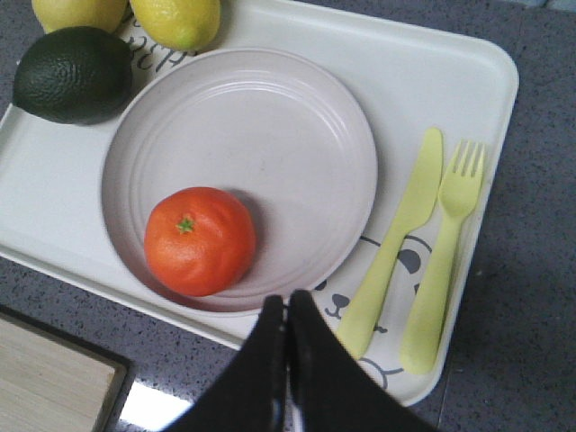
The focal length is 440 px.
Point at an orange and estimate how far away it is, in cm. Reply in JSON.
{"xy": [201, 233], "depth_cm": 26.7}
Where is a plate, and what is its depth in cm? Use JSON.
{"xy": [255, 123], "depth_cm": 35.0}
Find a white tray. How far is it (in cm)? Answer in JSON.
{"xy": [415, 78], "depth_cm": 34.0}
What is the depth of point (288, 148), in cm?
34.1
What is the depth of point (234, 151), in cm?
34.6
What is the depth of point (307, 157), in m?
0.336
